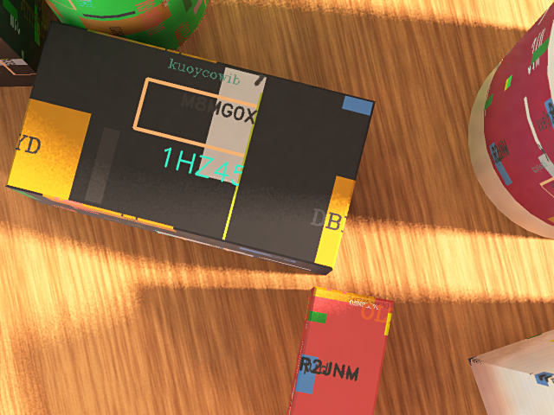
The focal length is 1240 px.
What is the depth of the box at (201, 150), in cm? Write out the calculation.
Actual size: about 12.2 cm
Endpoints: (27, 107), (353, 189)
Size in pixels = sqrt((353 - 27)^2 + (189 - 107)^2) = 336 px
Depth = focal length * actual size / size in pixels = 1240 * 12.2 / 336 = 45.0 cm
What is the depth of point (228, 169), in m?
0.45
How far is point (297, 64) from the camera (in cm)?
52.9
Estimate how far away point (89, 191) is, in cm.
45.0
